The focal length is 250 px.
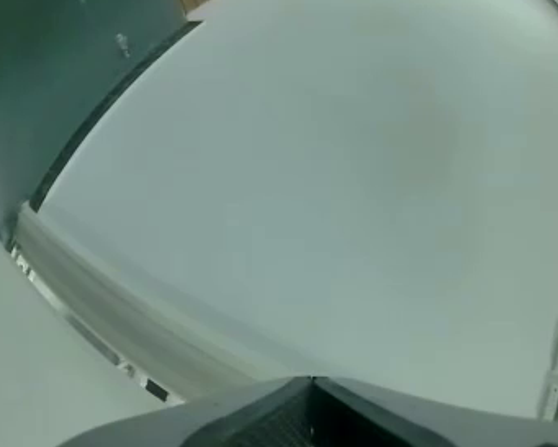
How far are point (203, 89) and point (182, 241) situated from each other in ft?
1.78

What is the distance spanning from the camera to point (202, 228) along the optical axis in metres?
0.58

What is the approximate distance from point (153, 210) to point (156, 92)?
505 mm

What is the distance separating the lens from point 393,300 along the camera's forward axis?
1.503 feet

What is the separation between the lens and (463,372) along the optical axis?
1.223 ft

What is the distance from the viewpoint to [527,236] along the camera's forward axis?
0.47 meters

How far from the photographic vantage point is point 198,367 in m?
0.43

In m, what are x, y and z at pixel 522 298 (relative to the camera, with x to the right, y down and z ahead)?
(0.579, 0.164, 0.408)

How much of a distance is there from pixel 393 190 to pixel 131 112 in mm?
897

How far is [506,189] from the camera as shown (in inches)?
20.68

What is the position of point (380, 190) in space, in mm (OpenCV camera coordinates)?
(240, -82, 562)

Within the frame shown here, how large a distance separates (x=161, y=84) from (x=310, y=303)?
0.93 metres

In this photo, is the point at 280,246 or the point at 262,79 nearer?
the point at 280,246

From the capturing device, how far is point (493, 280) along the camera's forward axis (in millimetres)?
438

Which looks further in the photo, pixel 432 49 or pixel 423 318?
pixel 432 49

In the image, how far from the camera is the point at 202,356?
44.5 cm

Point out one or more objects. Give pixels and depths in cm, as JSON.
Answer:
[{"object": "blank white wall", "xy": [405, 162], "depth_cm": 58.6}]

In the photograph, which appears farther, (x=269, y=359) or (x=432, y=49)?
(x=432, y=49)
